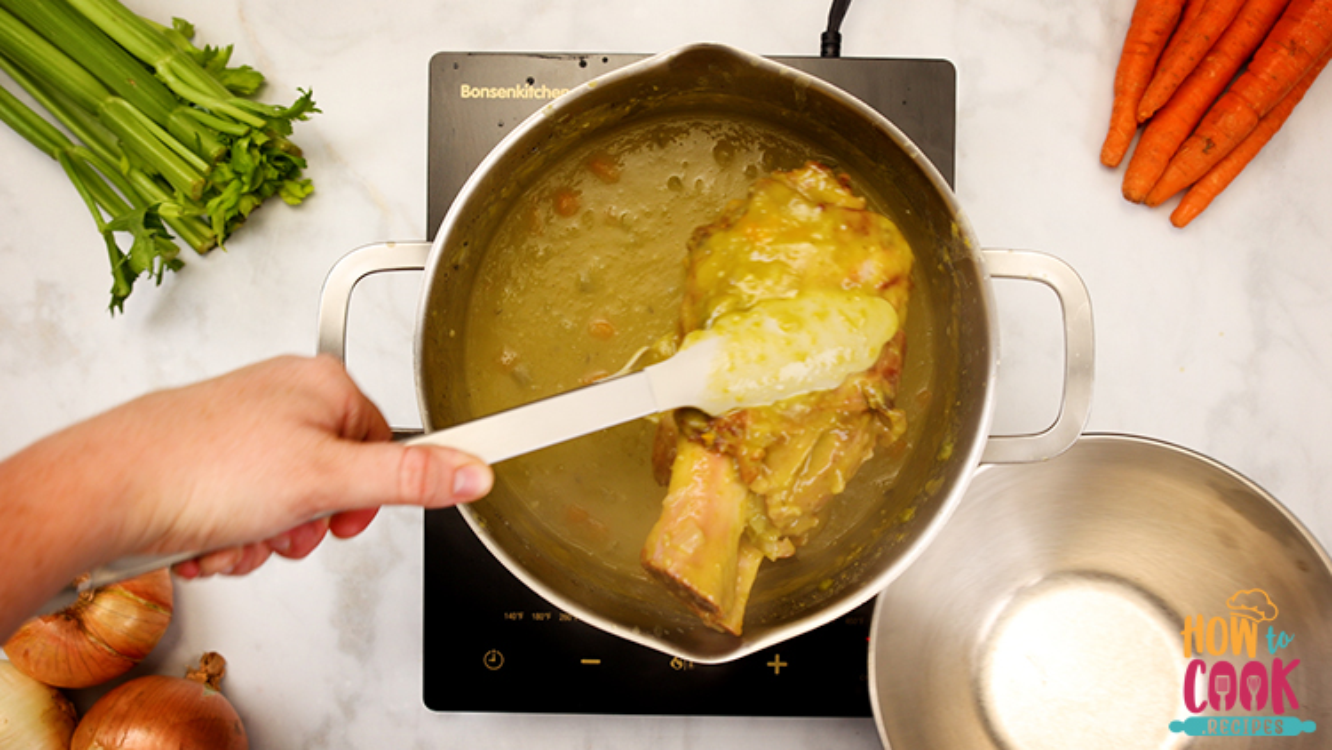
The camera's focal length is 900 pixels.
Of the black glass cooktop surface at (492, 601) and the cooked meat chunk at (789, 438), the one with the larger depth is the black glass cooktop surface.
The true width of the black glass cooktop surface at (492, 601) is twenty-three centimetres.
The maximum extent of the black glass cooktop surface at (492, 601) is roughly thirty-four centimetres.
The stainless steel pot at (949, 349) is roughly twenty-six centimetres across.
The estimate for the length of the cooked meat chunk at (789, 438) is twenty centimetres.
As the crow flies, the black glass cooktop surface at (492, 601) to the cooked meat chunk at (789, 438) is nineteen centimetres.
